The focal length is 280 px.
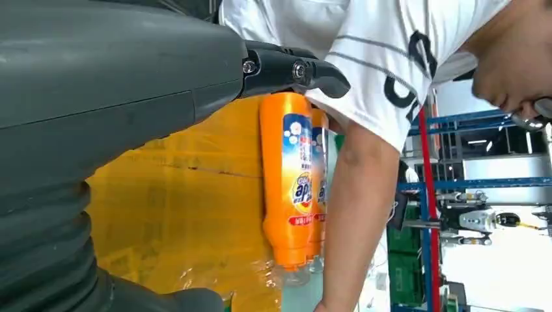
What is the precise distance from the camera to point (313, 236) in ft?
1.494

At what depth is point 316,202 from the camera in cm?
46.6

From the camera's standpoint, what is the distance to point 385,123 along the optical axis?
0.340m

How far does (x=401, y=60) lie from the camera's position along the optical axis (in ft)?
1.082

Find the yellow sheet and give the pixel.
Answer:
(181,208)

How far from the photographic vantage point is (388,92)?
33.5 cm
